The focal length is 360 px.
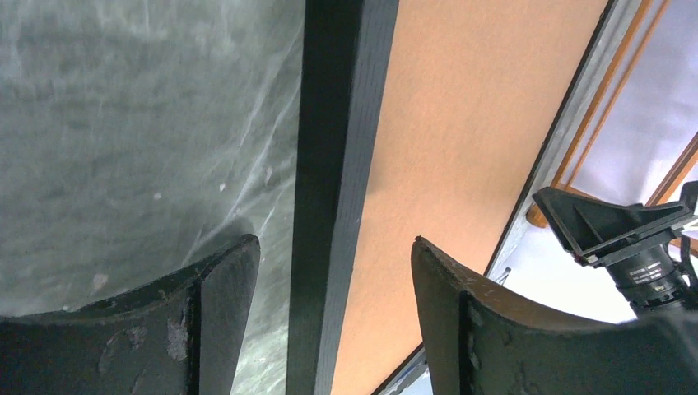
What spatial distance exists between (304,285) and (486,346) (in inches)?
4.98

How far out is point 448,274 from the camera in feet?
0.32

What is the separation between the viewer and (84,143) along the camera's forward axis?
0.09 m

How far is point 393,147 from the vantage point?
0.19m

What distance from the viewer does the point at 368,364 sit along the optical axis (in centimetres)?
33.1

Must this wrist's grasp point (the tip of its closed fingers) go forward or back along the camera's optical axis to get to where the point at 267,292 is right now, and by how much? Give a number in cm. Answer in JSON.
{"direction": "forward", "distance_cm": 3.3}

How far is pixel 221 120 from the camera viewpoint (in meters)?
0.12

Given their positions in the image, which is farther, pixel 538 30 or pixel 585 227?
pixel 585 227

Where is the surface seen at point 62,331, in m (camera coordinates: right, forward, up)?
(-0.038, 0.047, -0.017)

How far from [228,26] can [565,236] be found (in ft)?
1.33

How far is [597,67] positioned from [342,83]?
482mm

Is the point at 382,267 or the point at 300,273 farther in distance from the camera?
the point at 382,267

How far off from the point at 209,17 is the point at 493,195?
1.150ft

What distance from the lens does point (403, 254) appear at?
26.8cm

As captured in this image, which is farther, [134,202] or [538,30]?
[538,30]

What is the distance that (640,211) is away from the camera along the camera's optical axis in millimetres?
352

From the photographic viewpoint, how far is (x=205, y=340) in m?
0.09

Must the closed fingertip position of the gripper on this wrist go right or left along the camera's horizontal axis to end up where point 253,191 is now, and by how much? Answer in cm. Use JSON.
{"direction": "left", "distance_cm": 3.2}

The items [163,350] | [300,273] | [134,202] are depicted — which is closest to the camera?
[163,350]

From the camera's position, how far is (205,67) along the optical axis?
0.348ft

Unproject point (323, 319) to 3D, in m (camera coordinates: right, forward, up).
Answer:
(-0.013, 0.185, -0.062)

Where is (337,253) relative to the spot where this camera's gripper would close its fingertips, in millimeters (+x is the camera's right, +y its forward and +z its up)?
(1, 16, -7)

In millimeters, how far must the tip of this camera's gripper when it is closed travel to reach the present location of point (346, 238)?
16

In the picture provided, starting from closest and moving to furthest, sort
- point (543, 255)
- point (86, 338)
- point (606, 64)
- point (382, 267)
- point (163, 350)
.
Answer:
point (86, 338) → point (163, 350) → point (382, 267) → point (606, 64) → point (543, 255)

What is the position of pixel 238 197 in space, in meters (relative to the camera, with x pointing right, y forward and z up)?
(-0.043, 0.139, 0.001)

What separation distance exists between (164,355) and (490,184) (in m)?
0.34

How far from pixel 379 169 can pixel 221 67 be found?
9.8cm
